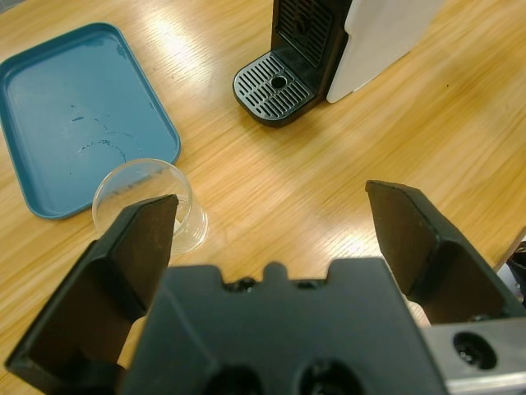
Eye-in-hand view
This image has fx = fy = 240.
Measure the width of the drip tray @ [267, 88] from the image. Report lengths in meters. Just about 0.084 meters.
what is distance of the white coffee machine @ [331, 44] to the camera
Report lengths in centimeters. It's about 22.8 centimeters away.
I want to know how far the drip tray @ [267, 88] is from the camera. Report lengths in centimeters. It's roughly 28.7 centimeters from the lens.
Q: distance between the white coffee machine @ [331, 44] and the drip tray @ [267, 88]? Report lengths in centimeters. ~8.5 centimeters
